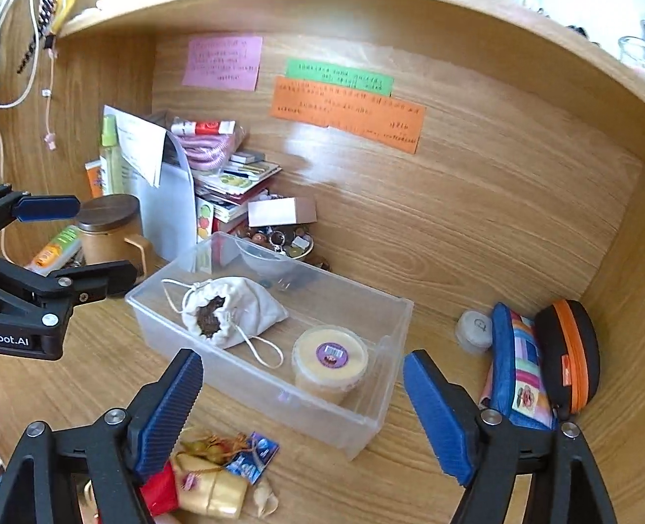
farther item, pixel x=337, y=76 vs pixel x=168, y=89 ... pixel x=168, y=89
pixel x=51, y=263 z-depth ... 31 centimetres
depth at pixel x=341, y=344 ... 27 centimetres
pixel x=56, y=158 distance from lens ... 31 centimetres
